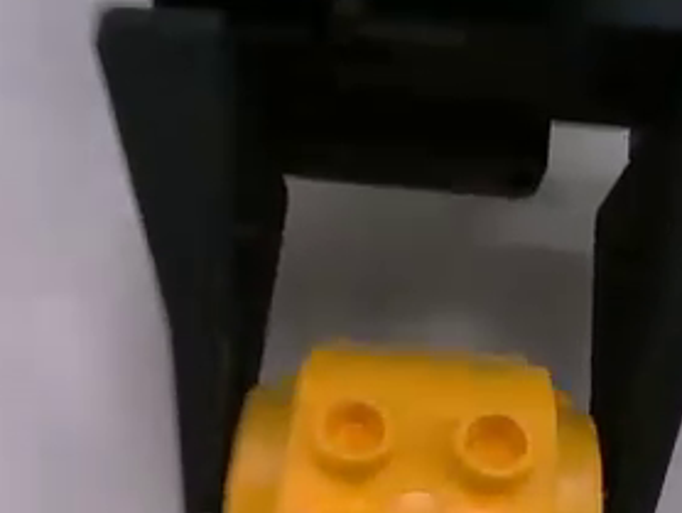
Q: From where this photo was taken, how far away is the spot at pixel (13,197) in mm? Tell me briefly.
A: 228 mm or so.
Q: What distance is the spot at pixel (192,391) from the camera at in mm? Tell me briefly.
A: 149 mm from the camera.
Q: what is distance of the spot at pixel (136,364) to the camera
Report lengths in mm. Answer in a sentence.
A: It's 195 mm away.
